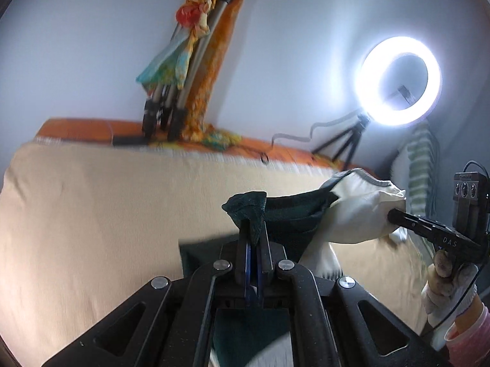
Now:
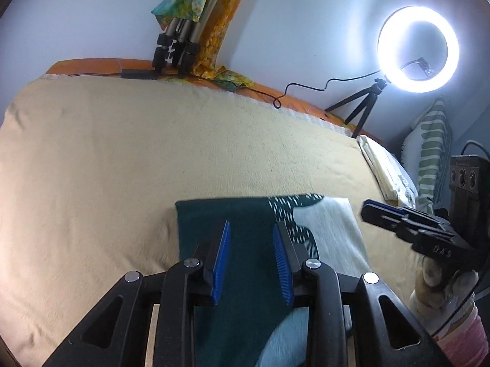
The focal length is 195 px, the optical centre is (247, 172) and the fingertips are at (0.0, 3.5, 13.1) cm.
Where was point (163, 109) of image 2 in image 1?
[158, 184]
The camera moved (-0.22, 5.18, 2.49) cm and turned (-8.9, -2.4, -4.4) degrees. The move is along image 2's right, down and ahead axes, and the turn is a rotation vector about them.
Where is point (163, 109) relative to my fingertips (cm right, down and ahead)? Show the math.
In image 1: (158, 184)
Lens distortion: too large to triangulate
Depth ~ 23.5 cm
Right of the camera ~ -11.4 cm
Down from the camera ~ -8.5 cm
Offset = (right, down, depth) - fingertips = (-11.4, -8.5, 23.5) - (0.0, 3.5, 13.1) = (-11.4, -12.0, 10.4) cm
Between the fingers? no
